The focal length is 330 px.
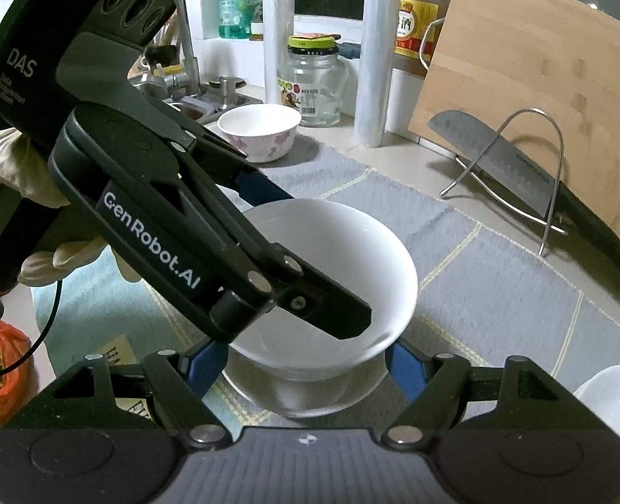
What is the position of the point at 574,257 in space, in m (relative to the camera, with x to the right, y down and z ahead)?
(0.323, 0.005, 0.314)

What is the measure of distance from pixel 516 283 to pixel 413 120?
231 millimetres

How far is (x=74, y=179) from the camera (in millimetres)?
72

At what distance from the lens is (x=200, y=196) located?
10.0 cm

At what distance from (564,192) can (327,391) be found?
30.2 centimetres

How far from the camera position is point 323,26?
24.14 inches

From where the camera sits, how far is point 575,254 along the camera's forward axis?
0.317 m

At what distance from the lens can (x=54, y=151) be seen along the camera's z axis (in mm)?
72

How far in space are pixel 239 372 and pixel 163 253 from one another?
0.116m

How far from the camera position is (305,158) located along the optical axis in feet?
1.400

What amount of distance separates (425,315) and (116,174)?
24.8 cm

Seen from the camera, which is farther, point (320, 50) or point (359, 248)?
point (320, 50)

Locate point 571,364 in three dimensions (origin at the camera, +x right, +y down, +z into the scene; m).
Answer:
(0.231, 0.098, 0.215)

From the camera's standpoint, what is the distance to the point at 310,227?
0.182 m

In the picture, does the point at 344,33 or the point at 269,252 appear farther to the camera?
the point at 344,33

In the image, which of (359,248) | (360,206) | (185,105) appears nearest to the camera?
(359,248)

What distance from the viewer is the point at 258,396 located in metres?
0.159

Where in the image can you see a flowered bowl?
(259, 130)

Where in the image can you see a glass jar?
(312, 79)
